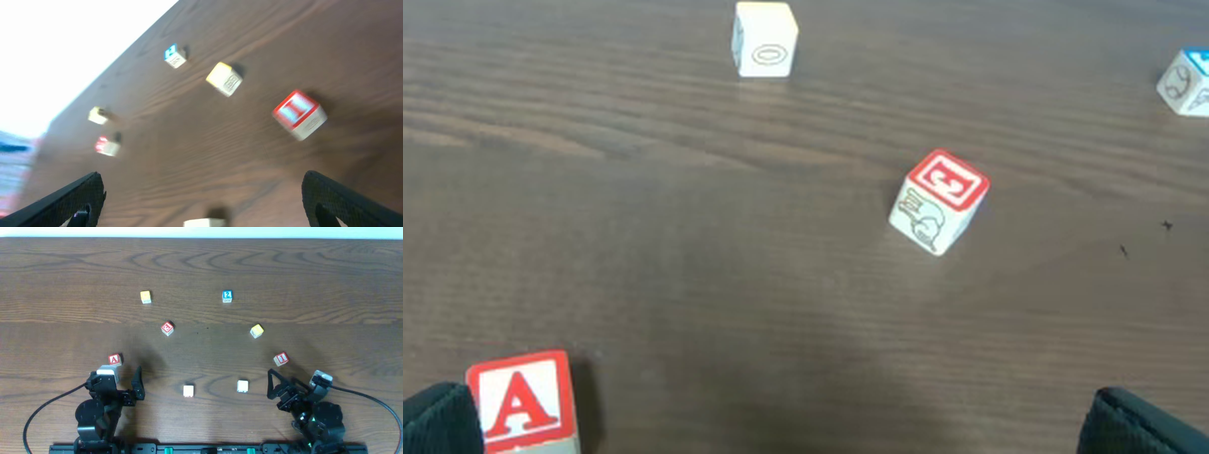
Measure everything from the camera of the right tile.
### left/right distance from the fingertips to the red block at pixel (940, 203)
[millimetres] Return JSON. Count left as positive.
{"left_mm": -72}

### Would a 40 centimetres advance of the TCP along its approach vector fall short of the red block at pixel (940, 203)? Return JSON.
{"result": false}

